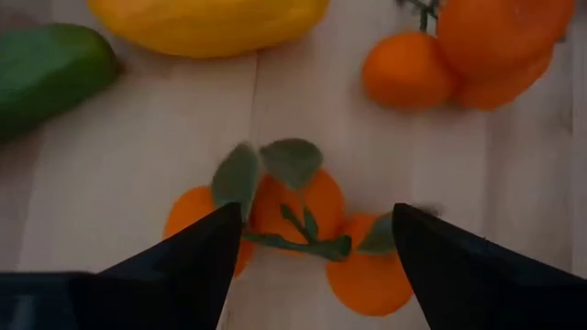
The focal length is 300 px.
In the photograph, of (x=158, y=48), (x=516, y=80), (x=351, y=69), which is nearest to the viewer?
(x=516, y=80)

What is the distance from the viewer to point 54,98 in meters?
0.144

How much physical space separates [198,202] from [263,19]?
0.085 meters

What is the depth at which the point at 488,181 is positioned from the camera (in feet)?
0.546

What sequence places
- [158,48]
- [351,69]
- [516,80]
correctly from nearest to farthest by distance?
[516,80] < [158,48] < [351,69]

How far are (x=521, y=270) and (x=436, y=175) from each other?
11.1 cm

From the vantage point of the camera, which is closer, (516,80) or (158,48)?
(516,80)

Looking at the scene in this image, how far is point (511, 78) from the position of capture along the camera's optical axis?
0.123 meters

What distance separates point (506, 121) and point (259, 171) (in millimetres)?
147

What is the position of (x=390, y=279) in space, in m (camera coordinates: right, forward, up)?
(0.039, 0.122, -0.046)

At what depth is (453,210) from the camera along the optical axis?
16.4 centimetres

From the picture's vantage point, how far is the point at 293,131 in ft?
0.542

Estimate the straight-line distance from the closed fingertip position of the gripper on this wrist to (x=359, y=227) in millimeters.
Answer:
33

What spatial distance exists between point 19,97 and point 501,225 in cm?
25.1

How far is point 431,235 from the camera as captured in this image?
3.27 inches

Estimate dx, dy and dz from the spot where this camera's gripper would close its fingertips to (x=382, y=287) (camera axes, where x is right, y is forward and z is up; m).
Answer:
(0.026, 0.013, -0.030)

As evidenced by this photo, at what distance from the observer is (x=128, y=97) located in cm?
16.4

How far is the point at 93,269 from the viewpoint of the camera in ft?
0.506

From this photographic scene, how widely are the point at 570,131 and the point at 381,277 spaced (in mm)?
150

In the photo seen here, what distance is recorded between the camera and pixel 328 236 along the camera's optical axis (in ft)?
0.428

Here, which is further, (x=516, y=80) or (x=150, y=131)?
(x=150, y=131)

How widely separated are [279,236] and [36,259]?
5.23 inches

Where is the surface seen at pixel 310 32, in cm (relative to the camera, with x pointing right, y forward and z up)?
(0.9, 17.1, 7.8)

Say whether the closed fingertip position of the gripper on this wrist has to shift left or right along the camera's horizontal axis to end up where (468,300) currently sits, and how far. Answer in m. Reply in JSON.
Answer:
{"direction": "right", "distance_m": 0.031}

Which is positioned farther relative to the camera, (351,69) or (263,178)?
(351,69)

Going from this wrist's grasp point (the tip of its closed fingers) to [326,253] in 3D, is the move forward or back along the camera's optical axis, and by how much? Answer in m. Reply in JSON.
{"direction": "forward", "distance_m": 0.018}

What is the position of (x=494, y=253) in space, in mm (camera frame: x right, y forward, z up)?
(46, 68, -20)
